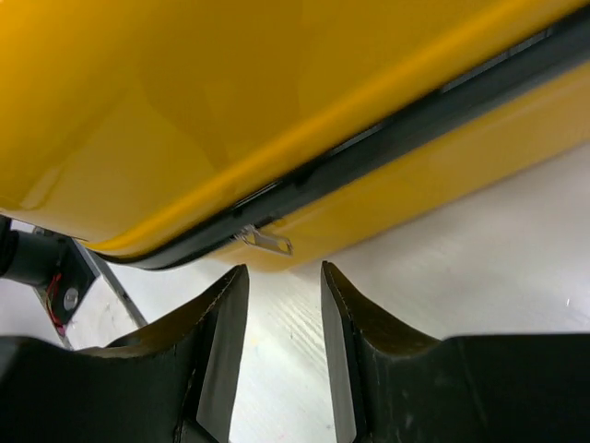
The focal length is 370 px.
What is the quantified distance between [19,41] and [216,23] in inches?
1.74

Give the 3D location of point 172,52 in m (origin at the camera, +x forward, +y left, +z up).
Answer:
(0.088, 0.030, 0.042)

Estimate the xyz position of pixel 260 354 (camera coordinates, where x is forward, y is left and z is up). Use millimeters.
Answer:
(283, 25, -105)

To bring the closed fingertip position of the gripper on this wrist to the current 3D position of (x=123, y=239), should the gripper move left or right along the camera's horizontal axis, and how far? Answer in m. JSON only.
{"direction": "left", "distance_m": 0.066}

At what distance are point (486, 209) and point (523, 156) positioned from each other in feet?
0.16

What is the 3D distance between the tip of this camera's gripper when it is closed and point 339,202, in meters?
0.05

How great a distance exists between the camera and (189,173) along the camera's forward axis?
0.414 ft

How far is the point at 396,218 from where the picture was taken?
222 millimetres

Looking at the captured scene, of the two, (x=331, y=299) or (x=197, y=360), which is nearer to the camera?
(x=197, y=360)

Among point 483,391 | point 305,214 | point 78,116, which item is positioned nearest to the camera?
point 483,391

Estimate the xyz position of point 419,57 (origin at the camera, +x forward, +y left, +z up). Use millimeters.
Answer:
(102, -37, 47)

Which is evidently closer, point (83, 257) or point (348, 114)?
point (348, 114)

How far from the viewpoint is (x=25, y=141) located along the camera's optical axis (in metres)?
0.10

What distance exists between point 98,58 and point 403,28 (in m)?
0.08

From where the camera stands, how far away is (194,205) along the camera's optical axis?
0.14m

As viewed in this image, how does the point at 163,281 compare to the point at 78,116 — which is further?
the point at 163,281

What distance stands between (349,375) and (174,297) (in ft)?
1.04

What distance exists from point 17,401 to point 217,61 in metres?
0.08

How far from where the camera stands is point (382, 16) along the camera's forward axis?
0.09m

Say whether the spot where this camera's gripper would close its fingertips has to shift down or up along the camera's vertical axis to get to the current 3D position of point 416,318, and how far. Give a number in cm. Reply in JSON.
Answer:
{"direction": "down", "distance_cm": 4.3}

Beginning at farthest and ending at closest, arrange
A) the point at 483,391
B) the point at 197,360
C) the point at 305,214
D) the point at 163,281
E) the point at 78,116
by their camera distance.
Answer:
the point at 163,281 → the point at 305,214 → the point at 78,116 → the point at 197,360 → the point at 483,391

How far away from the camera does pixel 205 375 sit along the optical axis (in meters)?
0.08

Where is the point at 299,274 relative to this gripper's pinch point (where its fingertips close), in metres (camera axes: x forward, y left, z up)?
(0.138, -0.010, -0.022)

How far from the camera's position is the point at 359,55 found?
3.91 inches

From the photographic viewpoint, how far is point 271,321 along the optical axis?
288 mm

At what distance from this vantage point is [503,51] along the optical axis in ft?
0.34

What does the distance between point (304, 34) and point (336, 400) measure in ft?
0.32
